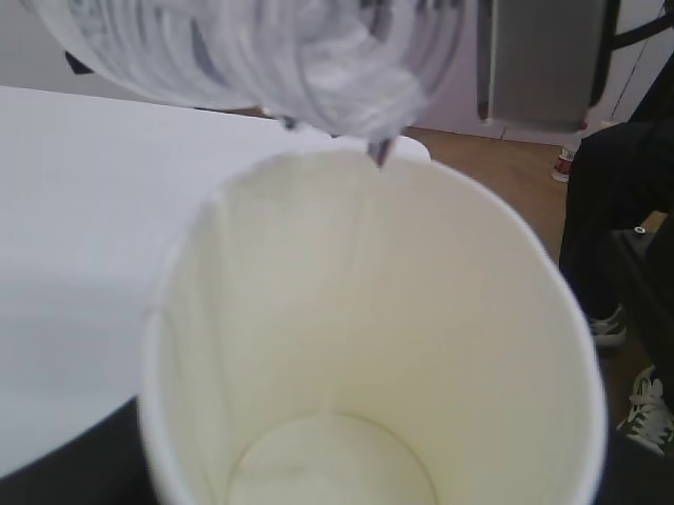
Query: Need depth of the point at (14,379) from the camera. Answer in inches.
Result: around 9.8in
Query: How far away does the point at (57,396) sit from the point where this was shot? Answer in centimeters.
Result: around 24.5cm
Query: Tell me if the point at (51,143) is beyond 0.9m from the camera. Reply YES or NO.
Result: NO
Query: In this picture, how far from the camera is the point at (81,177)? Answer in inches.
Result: around 15.2in
